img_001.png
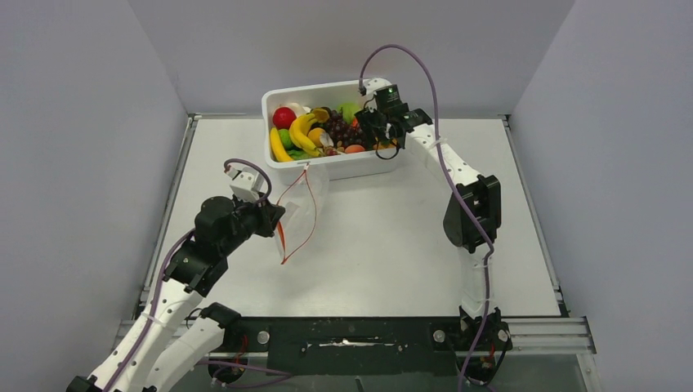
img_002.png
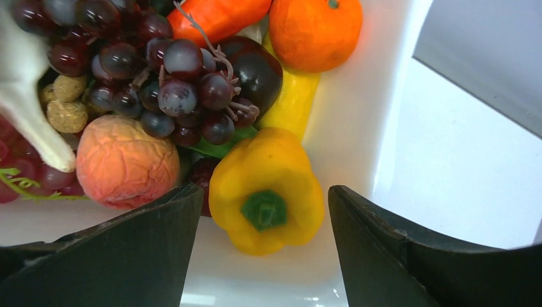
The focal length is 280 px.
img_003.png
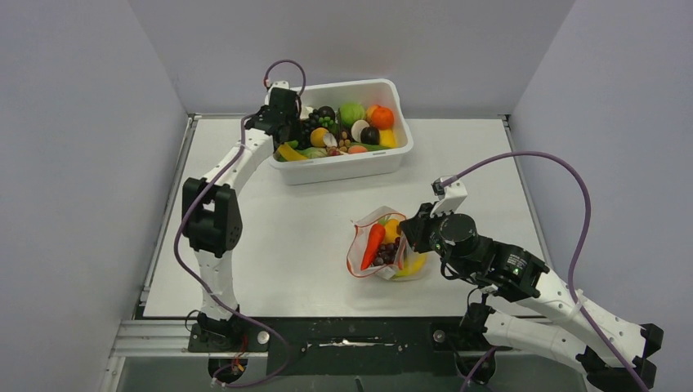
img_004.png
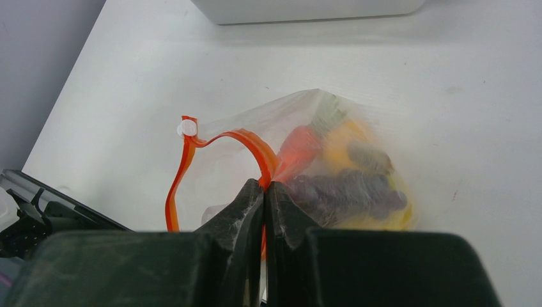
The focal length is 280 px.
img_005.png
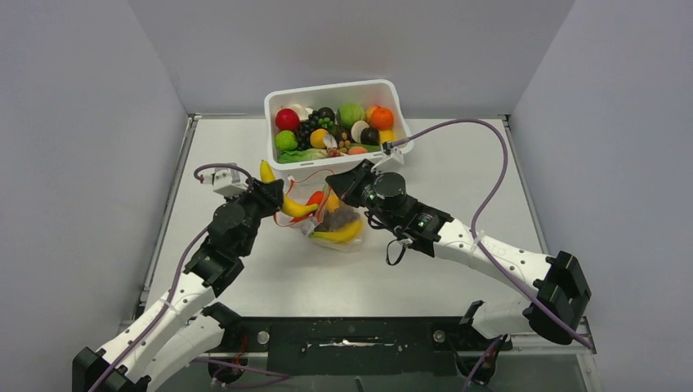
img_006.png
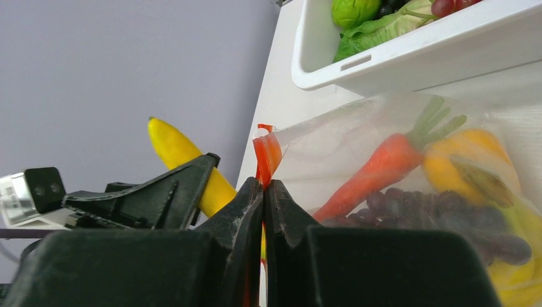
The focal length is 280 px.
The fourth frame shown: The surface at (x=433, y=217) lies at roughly 335 mm from the camera.
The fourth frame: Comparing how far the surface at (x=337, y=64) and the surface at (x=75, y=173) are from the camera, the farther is the surface at (x=75, y=173).
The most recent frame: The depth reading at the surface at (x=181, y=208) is 235 mm.
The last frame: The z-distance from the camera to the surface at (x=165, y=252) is 32 mm.
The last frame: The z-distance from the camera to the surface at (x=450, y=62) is 294 mm.
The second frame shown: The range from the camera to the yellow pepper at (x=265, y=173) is 158 mm.
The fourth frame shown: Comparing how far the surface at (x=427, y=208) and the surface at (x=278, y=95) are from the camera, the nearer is the surface at (x=427, y=208).
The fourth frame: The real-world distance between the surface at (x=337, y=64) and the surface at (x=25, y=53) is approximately 661 mm.
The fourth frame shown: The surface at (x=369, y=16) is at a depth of 421 mm.
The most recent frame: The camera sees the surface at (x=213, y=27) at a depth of 680 mm.
